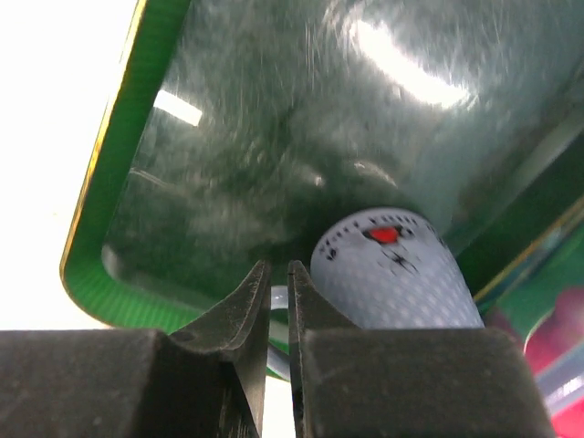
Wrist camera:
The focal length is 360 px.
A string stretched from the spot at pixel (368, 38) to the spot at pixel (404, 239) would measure 0.081 m.
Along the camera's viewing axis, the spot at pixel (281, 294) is 0.172 m out.
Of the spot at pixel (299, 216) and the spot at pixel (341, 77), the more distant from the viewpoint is the spot at pixel (299, 216).
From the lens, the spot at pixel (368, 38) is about 0.134 m away.
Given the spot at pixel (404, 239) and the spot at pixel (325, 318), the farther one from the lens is the spot at pixel (404, 239).
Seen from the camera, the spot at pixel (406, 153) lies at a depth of 0.159 m.
